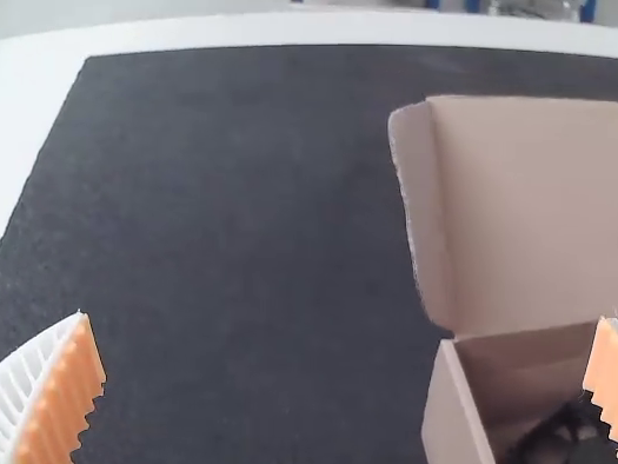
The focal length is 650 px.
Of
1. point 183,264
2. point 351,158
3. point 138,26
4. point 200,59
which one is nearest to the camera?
point 183,264

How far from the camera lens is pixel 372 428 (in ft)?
1.228

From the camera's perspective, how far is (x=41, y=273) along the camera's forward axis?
0.472m

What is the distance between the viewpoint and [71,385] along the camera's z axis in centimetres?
11.2

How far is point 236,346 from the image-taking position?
422 mm

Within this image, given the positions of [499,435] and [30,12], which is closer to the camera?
[499,435]

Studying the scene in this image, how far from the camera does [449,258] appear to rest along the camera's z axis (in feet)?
1.042

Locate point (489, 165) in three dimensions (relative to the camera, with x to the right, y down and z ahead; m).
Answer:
(0.094, -0.035, 0.330)

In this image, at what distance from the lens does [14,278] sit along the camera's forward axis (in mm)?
466

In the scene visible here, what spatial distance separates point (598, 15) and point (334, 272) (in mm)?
3245

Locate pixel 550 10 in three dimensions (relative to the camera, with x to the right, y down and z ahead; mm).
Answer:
(1175, -1096, 2851)

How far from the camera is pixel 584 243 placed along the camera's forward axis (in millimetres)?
330

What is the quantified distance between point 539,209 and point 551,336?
0.069 meters

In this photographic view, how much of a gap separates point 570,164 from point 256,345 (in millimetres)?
229

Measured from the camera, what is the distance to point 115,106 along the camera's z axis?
67.3 cm

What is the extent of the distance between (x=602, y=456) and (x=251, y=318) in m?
0.250

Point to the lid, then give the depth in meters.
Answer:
(543,216), 0.329 meters

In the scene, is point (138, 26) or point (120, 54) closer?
point (120, 54)

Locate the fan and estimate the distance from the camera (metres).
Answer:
(560, 463), 0.342 metres
